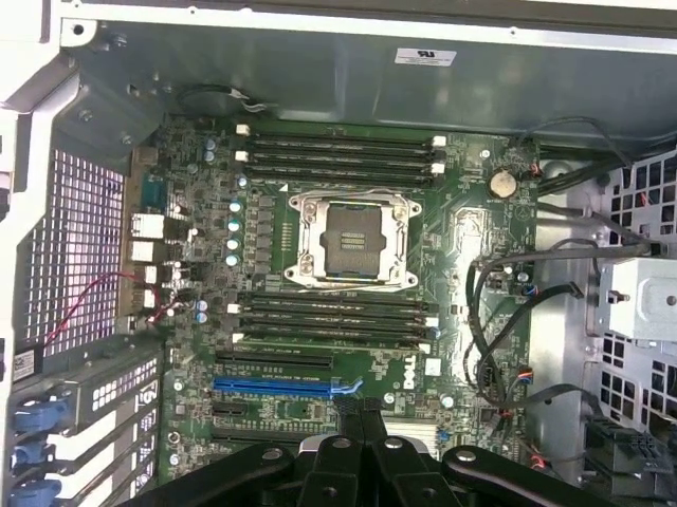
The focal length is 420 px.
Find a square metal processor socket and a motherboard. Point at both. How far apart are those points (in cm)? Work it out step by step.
Square metal processor socket: at (353, 232), depth ≈ 32.5 cm
Motherboard: at (323, 242), depth ≈ 32.3 cm
Difference across the image ≈ 2.5 cm
Depth difference = 32.5 - 32.3 = 0.2 cm
Straight-line distance = sqrt(difference across the image^2 + depth difference^2) = sqrt(2.5^2 + 0.2^2) = 2.5 cm
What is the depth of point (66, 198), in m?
0.230
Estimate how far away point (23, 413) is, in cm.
20.0
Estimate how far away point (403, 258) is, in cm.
32.3
